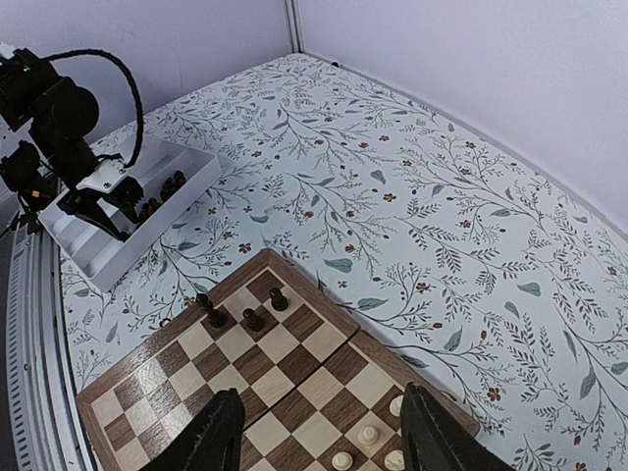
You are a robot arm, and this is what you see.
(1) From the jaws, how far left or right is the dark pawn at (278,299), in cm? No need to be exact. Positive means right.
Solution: -4
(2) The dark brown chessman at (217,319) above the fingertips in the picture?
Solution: yes
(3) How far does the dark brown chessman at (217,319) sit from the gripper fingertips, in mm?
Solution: 238
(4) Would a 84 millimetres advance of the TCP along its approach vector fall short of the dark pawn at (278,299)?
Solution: yes
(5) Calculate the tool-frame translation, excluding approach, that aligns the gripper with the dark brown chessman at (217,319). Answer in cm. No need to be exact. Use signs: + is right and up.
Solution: -10, -12
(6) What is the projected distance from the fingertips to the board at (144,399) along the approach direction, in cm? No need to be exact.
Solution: 11
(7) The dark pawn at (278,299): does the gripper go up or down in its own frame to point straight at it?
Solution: down
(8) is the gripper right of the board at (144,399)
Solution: yes
